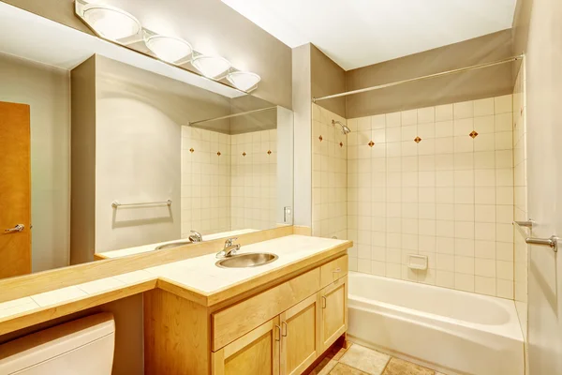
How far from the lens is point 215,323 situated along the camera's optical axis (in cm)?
119

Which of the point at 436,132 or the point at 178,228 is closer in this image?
the point at 178,228

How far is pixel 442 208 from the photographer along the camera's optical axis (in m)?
2.59

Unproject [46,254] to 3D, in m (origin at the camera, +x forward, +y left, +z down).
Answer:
(1.20, 0.99, 0.28)

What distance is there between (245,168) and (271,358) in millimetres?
1287

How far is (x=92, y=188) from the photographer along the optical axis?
4.42 ft

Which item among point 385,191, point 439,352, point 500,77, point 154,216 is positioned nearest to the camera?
point 154,216

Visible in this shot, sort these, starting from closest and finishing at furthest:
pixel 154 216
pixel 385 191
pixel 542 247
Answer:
pixel 542 247 < pixel 154 216 < pixel 385 191

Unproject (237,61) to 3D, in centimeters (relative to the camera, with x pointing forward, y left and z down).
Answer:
(214, 33, -95)

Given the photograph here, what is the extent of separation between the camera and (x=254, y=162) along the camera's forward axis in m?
2.28

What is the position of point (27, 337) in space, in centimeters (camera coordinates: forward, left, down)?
(110, 98, 58)

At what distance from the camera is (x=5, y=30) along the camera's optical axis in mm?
1094

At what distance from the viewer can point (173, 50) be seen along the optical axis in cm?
166

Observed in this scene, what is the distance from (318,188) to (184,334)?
5.51 feet

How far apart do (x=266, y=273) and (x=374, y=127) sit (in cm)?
212

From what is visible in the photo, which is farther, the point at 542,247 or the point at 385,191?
the point at 385,191

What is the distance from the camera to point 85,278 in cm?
128

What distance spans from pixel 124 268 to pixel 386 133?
2530mm

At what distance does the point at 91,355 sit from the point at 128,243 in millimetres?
511

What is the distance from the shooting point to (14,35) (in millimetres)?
1115

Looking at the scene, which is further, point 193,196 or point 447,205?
point 447,205

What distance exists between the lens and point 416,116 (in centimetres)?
270

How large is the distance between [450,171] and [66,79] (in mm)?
2796
